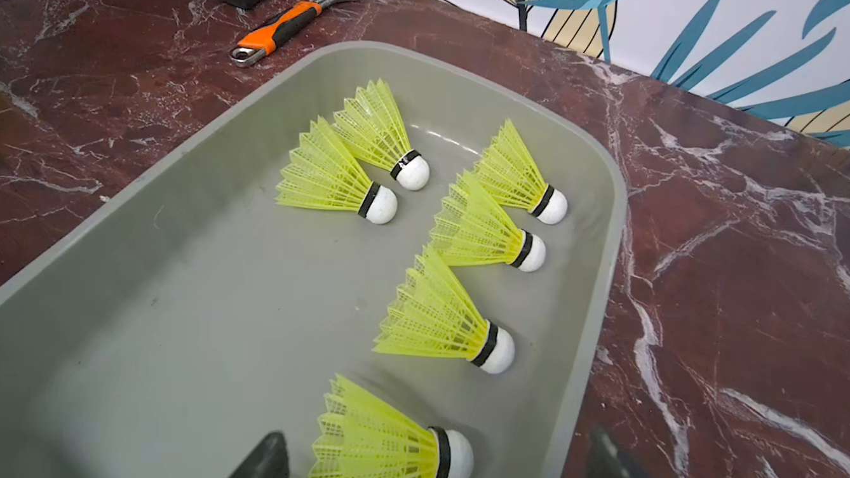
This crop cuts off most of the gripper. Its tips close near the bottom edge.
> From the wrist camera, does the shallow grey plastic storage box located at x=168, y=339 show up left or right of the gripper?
left
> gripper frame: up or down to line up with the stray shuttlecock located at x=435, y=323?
down
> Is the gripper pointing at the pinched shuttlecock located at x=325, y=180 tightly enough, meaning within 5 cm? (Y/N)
N
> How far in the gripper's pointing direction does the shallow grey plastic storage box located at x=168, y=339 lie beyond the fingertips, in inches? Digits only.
5.1
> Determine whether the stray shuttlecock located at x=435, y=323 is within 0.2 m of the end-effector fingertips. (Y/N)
Y
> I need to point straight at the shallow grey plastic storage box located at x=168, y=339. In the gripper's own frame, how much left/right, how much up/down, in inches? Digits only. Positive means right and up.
[-6.2, -3.5]
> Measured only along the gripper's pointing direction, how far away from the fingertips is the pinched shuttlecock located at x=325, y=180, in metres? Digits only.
0.207
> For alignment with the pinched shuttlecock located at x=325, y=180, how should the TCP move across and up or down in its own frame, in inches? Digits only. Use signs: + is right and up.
[-3.1, -1.0]
